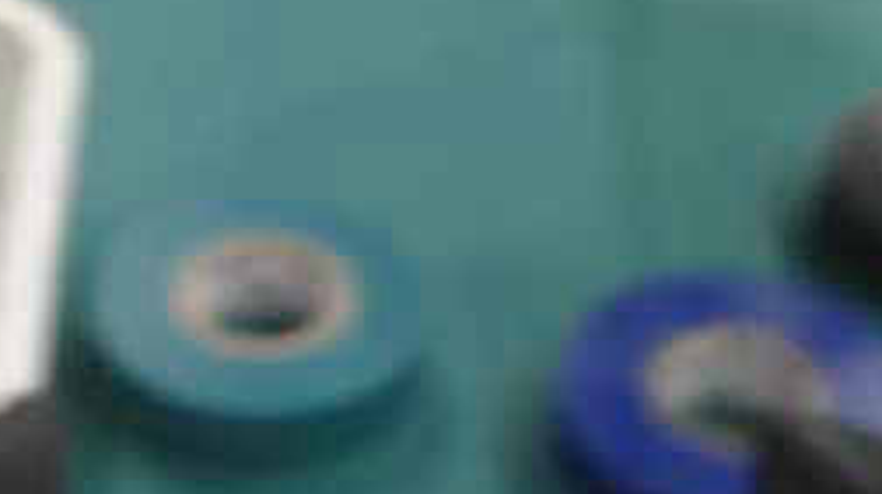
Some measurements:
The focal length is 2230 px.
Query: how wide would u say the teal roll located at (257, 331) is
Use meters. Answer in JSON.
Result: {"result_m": 0.071}
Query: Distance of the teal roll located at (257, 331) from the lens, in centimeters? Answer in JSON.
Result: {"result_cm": 49.7}
